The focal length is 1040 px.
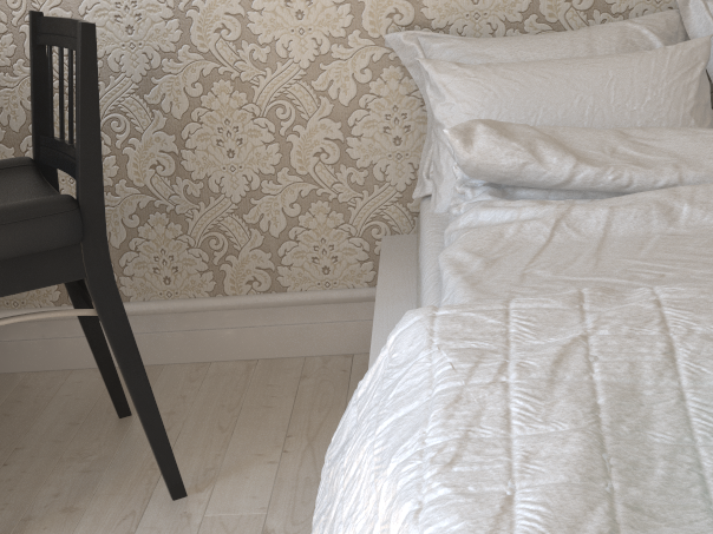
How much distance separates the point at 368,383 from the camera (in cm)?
123

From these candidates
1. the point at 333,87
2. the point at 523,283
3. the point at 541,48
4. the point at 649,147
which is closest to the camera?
the point at 523,283

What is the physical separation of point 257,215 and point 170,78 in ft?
1.18

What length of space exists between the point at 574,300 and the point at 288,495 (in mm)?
881

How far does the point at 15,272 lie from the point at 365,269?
92 centimetres

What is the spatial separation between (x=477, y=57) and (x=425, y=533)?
1.36m

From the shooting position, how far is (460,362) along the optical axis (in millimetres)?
1056

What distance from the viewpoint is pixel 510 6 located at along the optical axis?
7.08 feet

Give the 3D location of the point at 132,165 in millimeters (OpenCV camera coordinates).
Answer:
(-503, -228, 2320)

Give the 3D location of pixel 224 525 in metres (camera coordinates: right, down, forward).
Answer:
(-0.23, 0.44, 1.80)

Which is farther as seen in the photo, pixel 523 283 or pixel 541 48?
pixel 541 48

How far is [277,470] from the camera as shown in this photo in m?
1.96

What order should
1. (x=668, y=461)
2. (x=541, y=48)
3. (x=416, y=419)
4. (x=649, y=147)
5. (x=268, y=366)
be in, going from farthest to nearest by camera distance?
(x=268, y=366), (x=541, y=48), (x=649, y=147), (x=416, y=419), (x=668, y=461)

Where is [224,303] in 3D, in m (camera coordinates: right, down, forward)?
(-0.30, 0.08, 2.40)

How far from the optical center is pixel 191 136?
7.51ft

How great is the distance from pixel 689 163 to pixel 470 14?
665 millimetres

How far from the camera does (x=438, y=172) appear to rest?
1.95 m

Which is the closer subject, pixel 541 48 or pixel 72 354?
pixel 541 48

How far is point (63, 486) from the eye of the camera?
1967 millimetres

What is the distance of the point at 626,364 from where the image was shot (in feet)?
3.34

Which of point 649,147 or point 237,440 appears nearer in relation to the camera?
point 649,147

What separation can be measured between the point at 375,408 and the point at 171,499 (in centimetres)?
90

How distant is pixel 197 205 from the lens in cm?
234
